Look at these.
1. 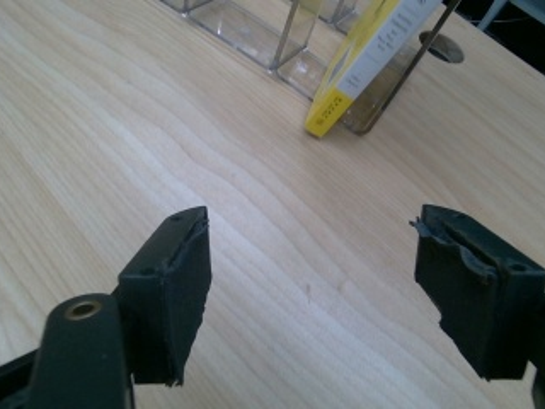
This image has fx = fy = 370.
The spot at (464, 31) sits 38.6 centimetres from the camera.
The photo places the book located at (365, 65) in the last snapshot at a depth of 19.0 centimetres.
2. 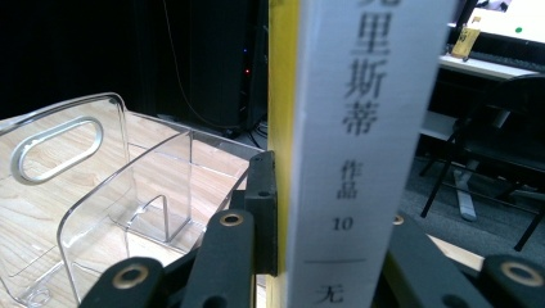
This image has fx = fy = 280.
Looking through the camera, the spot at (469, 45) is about 120.5 centimetres away.
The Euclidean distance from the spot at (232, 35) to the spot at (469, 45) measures 108.5 centimetres.
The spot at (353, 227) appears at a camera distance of 5.0 centimetres.
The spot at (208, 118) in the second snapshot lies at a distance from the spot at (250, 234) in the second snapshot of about 165.1 centimetres.
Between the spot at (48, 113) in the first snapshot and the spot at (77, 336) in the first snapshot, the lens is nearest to the spot at (77, 336) in the first snapshot.
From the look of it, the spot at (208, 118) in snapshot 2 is 166.0 centimetres from the camera.
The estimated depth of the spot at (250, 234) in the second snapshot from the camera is 6.7 centimetres.
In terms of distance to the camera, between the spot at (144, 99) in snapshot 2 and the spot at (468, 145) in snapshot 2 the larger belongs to the spot at (144, 99) in snapshot 2.
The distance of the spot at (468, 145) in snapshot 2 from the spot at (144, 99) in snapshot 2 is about 159.4 centimetres.
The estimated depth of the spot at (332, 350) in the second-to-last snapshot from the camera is 17.3 centimetres.
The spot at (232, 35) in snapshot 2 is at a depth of 139.4 centimetres.
